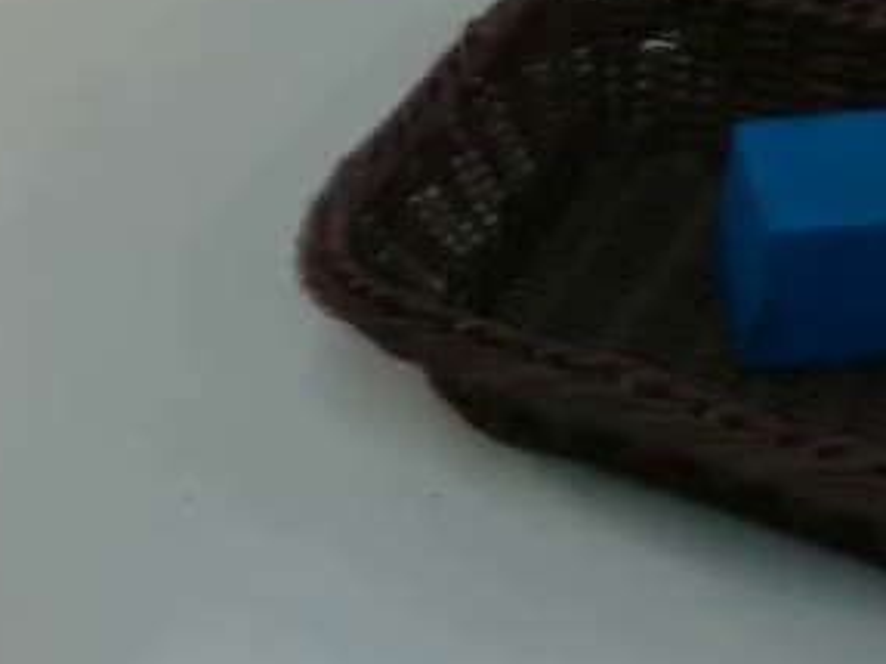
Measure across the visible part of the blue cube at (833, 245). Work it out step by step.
Physical size ≈ 6.9 cm
Edge pixels: (822, 116), (843, 359)
Apparent size = √((843 − 822)² + (359 − 116)²) = 244 px
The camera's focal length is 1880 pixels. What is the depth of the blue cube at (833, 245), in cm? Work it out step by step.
Depth = focal length × physical size / apparent size = 1880 × 6.9 / 244 = 53.2 cm
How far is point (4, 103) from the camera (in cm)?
68.6
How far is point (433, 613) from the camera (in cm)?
51.5
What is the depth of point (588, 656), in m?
0.502
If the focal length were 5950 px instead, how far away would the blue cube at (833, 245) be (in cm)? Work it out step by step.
Depth = focal length × physical size / apparent size = 5950 × 6.9 / 244 = 168.3 cm
